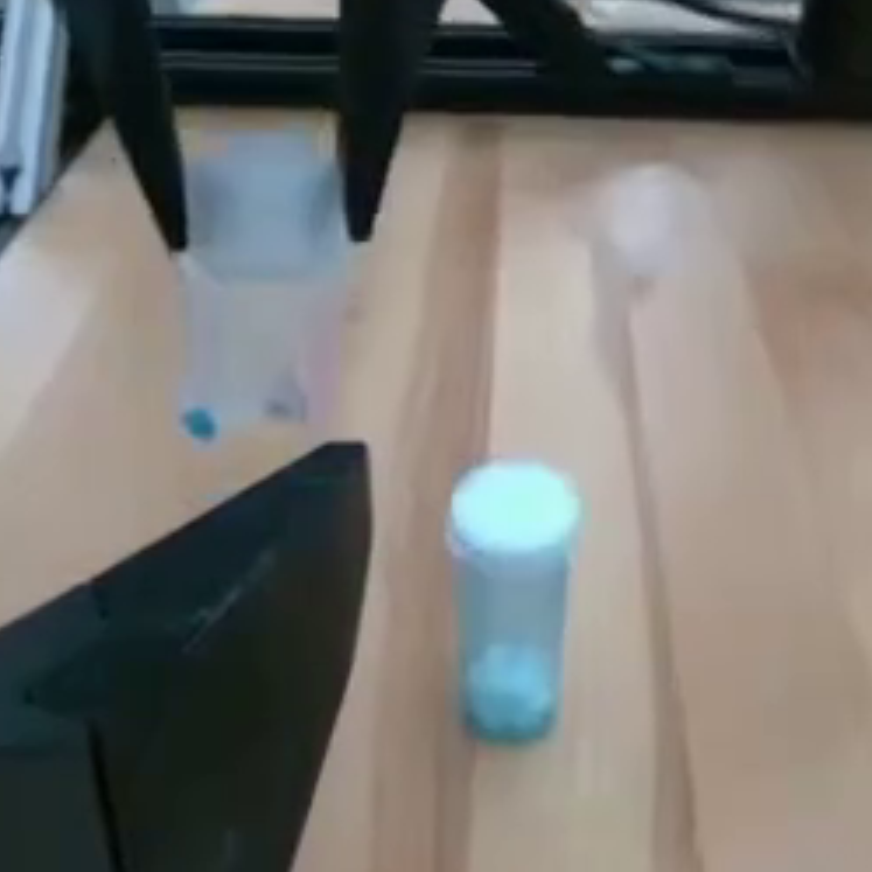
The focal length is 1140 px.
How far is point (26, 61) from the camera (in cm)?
46.1
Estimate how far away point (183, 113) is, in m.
0.53
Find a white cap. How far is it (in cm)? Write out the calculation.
Position in the image: (513, 516)
Endpoints: (453, 513), (579, 513)
Apparent span = 579 - 453 = 126 px
Physical span ~ 2.5 cm
Distance from the camera = focal length * physical span / apparent span = 1140 * 2.5 / 126 = 22.6 cm
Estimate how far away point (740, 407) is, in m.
0.36
